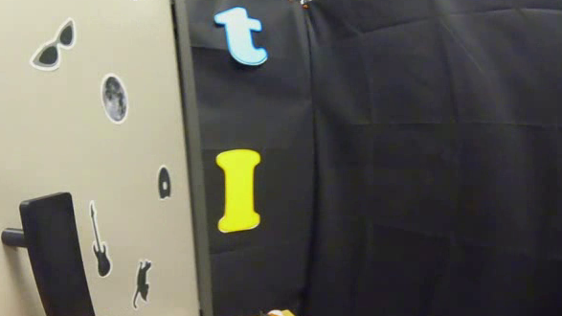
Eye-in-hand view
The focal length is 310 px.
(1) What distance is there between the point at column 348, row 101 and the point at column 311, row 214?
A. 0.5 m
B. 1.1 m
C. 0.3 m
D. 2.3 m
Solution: A
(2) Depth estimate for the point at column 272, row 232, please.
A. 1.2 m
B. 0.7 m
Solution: A
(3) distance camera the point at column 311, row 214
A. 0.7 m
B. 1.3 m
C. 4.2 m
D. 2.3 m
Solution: B
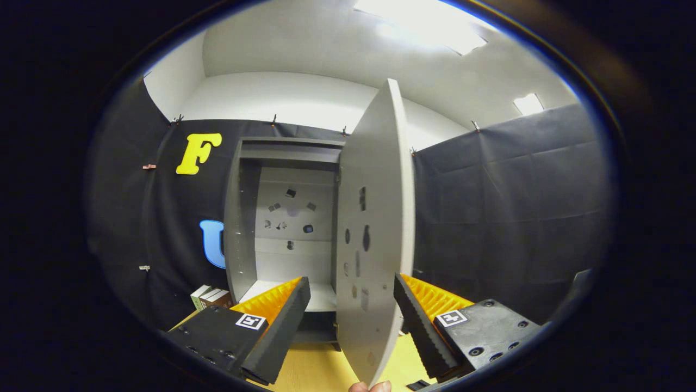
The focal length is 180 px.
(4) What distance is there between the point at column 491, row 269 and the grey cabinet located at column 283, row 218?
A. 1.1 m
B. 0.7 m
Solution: A
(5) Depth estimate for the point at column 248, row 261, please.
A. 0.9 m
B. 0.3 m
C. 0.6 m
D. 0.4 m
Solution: C
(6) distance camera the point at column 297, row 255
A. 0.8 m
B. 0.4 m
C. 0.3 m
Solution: A
